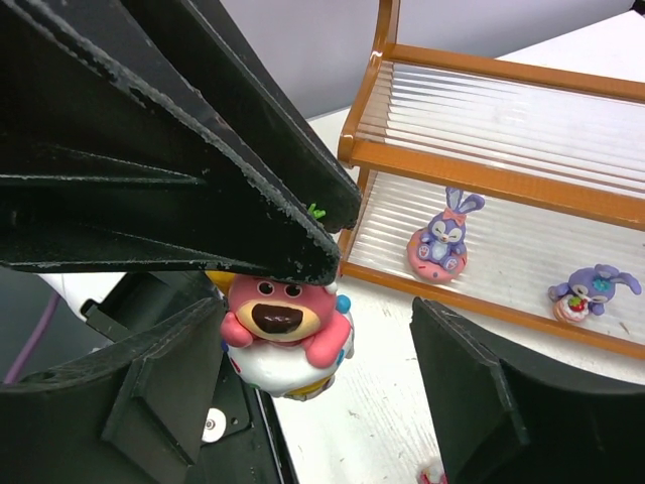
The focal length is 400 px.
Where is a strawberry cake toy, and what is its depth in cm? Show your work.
Location: (578, 297)
Opposite edges: (553, 311), (626, 272)
Apparent size = sqrt((626 - 553)^2 + (311 - 272)^2) = 83 px
True size ≈ 7.7 cm
Distance from the camera = focal length * true size / apparent size = 400 * 7.7 / 83 = 37.1 cm
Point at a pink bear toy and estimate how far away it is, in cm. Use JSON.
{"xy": [287, 315], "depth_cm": 10.1}
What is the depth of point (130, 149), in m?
0.08
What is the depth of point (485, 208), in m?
0.46
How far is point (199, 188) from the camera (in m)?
0.08
